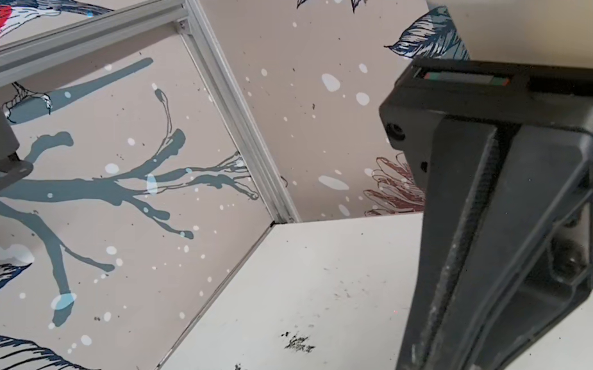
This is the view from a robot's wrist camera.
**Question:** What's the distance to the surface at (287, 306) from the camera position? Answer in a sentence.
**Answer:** Its depth is about 68.3 cm.

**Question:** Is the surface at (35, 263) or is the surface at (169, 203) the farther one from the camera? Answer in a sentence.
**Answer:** The surface at (169, 203) lies farther out.

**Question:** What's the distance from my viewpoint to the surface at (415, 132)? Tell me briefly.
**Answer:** 13.9 cm or so.

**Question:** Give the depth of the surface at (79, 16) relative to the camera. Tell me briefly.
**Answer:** Estimated at 71.9 cm.

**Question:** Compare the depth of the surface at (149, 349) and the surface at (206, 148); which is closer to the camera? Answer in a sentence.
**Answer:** The surface at (149, 349) is closer to the camera.

